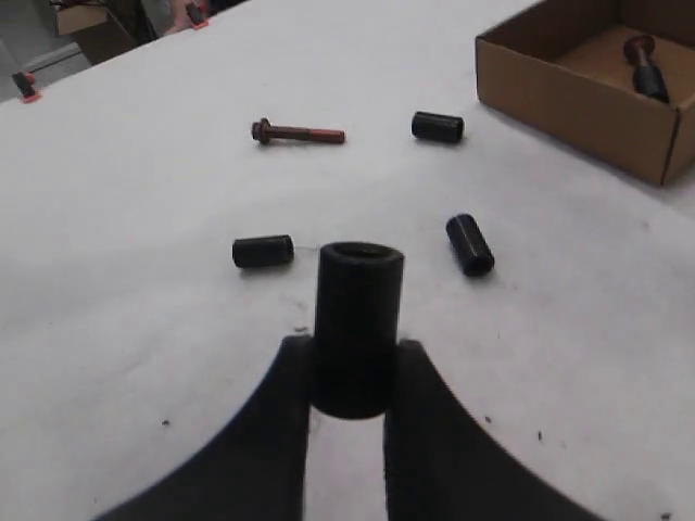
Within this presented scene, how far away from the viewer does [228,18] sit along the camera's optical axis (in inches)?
23.17

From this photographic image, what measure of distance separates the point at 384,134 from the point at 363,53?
12.5cm

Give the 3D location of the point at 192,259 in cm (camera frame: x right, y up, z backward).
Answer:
(-10.1, -1.5, -33.4)

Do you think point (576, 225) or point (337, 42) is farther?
point (337, 42)

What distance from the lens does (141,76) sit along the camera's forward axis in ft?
1.740

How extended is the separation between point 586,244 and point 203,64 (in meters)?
0.400

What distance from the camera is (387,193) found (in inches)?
13.34

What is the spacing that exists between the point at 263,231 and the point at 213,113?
16.6 centimetres

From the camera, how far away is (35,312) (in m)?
0.330

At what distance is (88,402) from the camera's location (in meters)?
0.276

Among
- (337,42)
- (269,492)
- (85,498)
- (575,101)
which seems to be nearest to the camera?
(269,492)

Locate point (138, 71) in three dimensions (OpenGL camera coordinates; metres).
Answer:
(-0.218, 0.168, -0.542)

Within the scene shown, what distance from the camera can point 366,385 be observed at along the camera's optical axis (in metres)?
0.108

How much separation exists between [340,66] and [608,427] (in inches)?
13.93

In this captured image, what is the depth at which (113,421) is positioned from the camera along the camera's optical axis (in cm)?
26.6

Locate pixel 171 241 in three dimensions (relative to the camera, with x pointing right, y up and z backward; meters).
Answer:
(-0.120, -0.003, -0.350)

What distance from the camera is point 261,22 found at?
56.4 cm

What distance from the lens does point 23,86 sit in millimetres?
541

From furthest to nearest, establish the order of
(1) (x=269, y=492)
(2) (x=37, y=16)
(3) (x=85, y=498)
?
(2) (x=37, y=16), (3) (x=85, y=498), (1) (x=269, y=492)

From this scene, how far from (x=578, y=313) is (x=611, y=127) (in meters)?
0.112

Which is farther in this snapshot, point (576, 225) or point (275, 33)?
point (275, 33)

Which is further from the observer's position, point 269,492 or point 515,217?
point 515,217

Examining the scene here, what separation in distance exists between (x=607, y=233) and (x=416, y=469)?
0.806 feet
